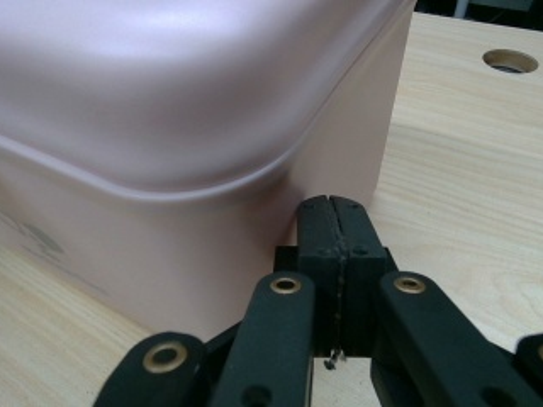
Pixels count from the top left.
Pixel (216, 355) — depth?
6.6 cm

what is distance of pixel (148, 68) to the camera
6.5 cm

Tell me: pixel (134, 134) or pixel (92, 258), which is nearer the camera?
pixel (134, 134)

